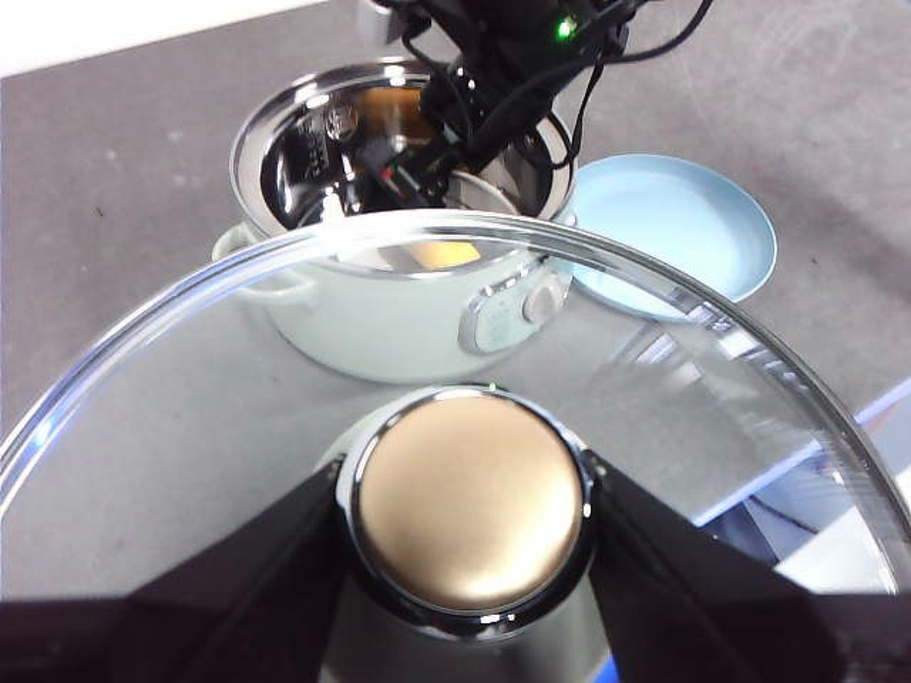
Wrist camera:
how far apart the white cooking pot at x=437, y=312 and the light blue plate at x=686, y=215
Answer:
0.321 m
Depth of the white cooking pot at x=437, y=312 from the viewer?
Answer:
0.397 m
